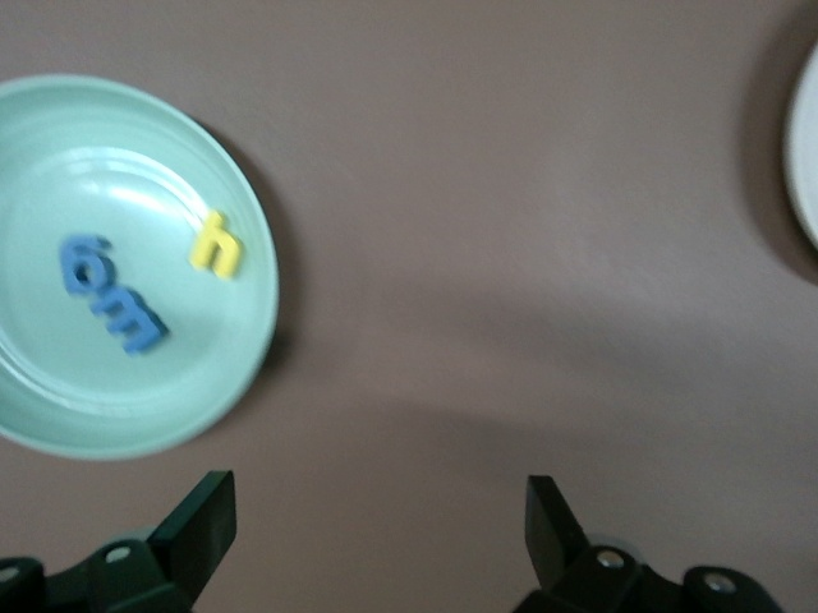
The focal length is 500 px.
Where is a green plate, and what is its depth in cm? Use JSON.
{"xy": [77, 422], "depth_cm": 28.1}
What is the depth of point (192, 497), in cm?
13.0
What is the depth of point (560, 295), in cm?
30.1
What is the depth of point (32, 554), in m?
0.306
